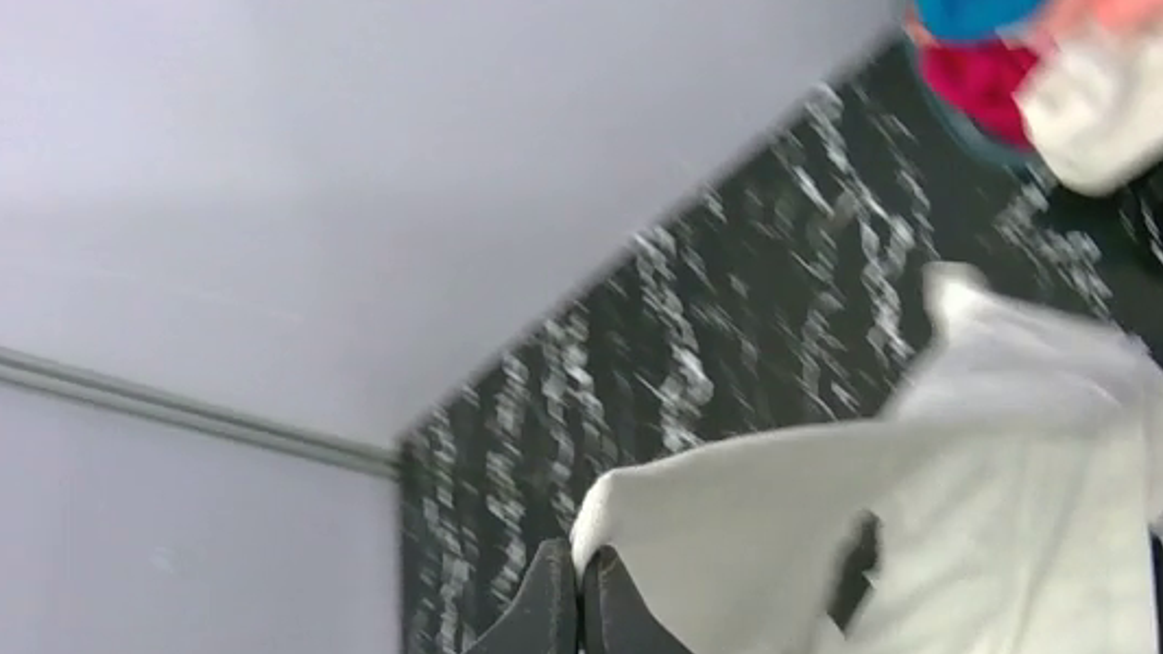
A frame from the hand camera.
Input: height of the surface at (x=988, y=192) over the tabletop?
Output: 0.0 inches
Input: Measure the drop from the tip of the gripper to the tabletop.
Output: 17.7 inches
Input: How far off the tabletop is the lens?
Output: 21.6 inches
